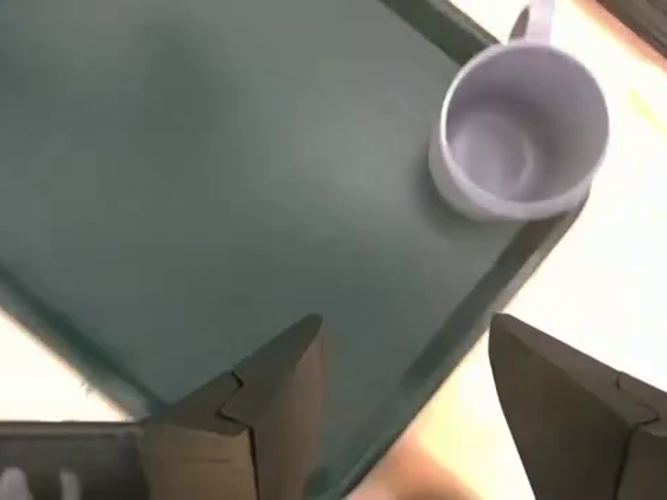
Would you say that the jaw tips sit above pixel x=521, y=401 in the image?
Yes.
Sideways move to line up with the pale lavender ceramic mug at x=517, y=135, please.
Close to 9.5 centimetres right.
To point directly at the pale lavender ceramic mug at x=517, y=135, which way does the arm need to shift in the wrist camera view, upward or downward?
Up, toward the pale lavender ceramic mug at x=517, y=135.
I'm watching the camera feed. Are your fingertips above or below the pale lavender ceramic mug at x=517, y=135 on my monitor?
The fingertips appear below the pale lavender ceramic mug at x=517, y=135 in the photo.
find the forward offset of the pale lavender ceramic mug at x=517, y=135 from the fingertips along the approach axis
Around 22.6 centimetres forward.
